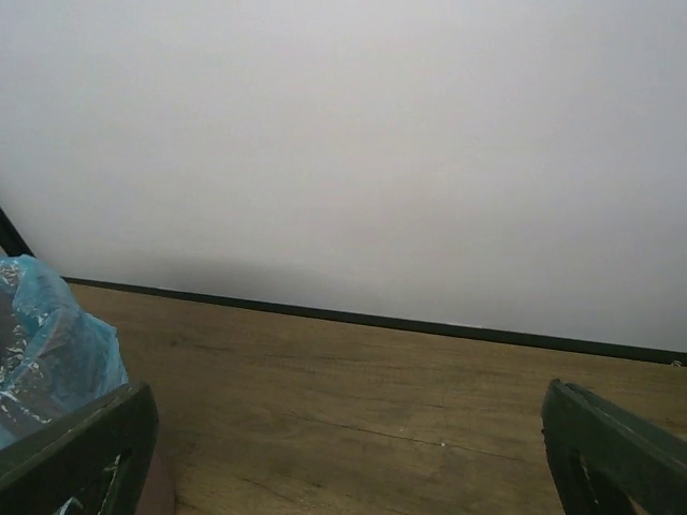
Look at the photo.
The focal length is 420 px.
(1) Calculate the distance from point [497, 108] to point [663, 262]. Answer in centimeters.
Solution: 28 cm.
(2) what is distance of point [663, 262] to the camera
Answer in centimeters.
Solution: 49 cm.
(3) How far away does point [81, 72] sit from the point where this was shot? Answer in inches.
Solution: 22 in.
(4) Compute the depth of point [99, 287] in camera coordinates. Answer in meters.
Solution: 0.83 m.
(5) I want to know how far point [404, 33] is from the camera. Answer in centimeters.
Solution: 42 cm.
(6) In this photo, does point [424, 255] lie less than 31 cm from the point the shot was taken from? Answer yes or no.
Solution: No.
